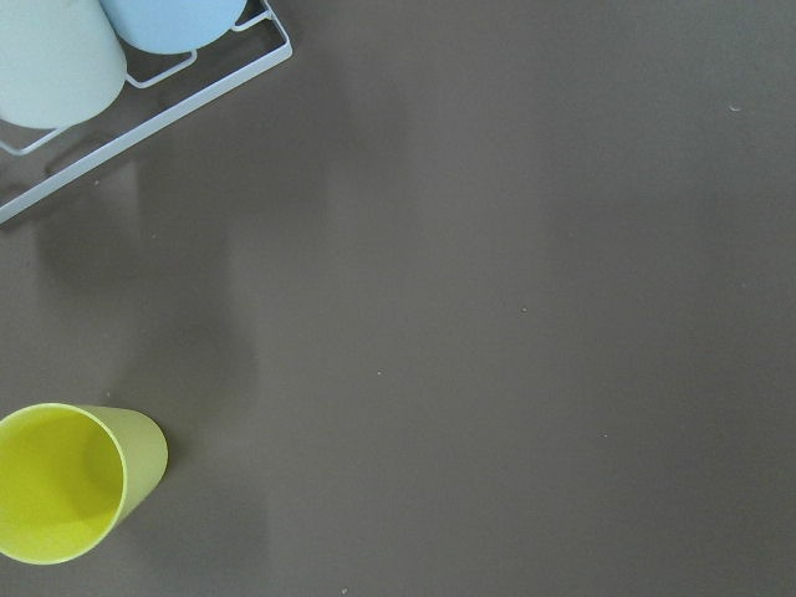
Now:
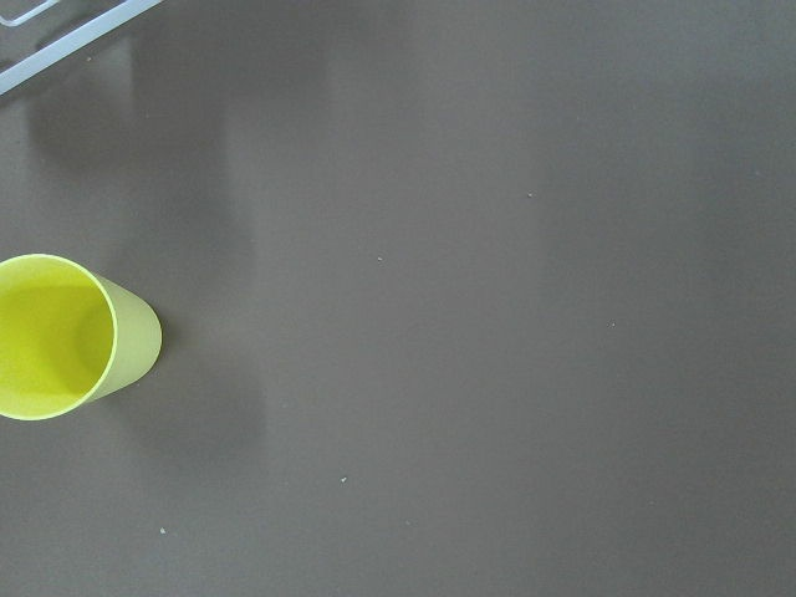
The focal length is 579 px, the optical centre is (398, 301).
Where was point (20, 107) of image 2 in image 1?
[29, 229]
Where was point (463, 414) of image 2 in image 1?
[461, 525]
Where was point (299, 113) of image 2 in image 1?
[299, 231]
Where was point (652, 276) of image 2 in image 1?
[642, 385]
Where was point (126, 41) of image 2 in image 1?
[133, 164]
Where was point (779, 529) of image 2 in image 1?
out of view
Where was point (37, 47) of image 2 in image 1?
[46, 172]
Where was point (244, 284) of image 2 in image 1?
[247, 399]
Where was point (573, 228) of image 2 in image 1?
[566, 338]
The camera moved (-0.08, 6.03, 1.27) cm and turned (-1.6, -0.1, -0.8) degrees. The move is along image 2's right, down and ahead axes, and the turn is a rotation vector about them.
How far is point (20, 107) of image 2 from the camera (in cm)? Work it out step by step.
Same point in image 1: (29, 229)
Lens distortion: small
Without the rotation = (29, 229) rotated by (1.6, 0.1, 0.8) degrees = (30, 207)
Disparity in y = 207 − 107 = 100 px
Pixels from centre = 207 − 301 = -94 px
Depth = (focal length × move down − pixels from centre × move ahead) / disparity = (579 × 6.03 − (-94) × 1.27) / 100 = (3491.37 − (-119.38)) / 100 = 3610.75 / 100 = 36.1 cm
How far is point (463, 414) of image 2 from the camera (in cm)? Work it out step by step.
Same point in image 1: (461, 525)
Lens distortion: small
Without the rotation = (461, 525) rotated by (1.6, 0.1, 0.8) degrees = (458, 507)
Disparity in y = 507 − 414 = 93 px
Pixels from centre = 507 − 301 = 206 px
Depth = (focal length × move down − pixels from centre × move ahead) / disparity = (579 × 6.03 − 206 × 1.27) / 93 = (3491.37 − 261.62) / 93 = 3229.75 / 93 = 34.7 cm
